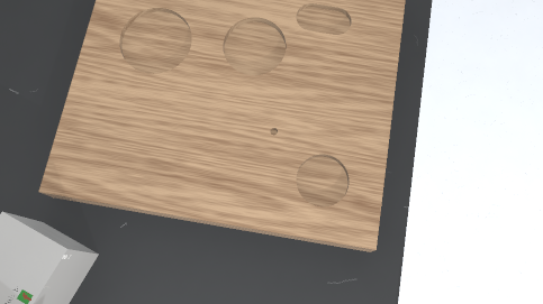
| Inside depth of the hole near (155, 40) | 0.6 centimetres |
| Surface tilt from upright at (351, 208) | 90° |
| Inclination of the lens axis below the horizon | 78° |
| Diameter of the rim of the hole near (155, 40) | 4.7 centimetres |
